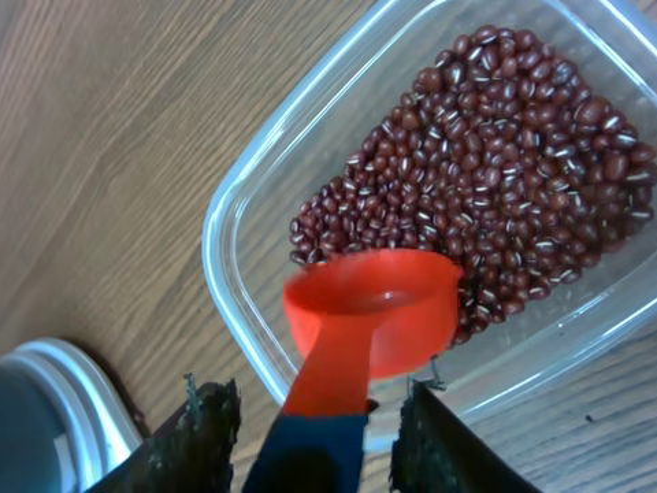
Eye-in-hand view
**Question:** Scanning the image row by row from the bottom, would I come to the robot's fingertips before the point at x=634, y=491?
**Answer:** No.

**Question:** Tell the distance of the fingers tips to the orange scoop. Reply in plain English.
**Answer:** I estimate 69 mm.

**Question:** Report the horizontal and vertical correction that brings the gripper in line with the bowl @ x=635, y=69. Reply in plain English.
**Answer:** Needs 79 mm right and 65 mm up to point at the bowl.

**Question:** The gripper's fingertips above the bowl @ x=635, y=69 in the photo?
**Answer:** No.

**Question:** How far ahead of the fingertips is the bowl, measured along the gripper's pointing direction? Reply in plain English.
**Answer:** Around 48 mm to go.

